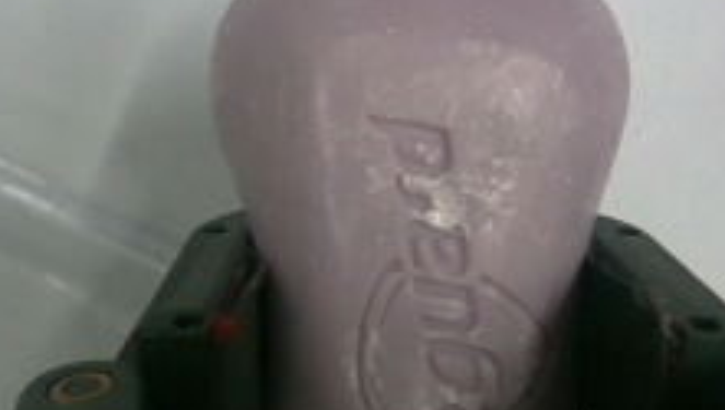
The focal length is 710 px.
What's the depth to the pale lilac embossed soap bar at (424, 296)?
7.0 centimeters.
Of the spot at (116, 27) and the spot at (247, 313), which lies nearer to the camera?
The spot at (247, 313).
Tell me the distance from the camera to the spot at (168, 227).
13.4 centimeters.
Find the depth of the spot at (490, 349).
7.1 centimeters.
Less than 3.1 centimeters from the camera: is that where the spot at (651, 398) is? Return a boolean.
False
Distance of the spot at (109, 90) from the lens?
13.2 centimeters.
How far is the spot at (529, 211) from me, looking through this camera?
7.0 centimeters.
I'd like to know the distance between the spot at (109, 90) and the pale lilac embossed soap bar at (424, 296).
8.7 centimeters.
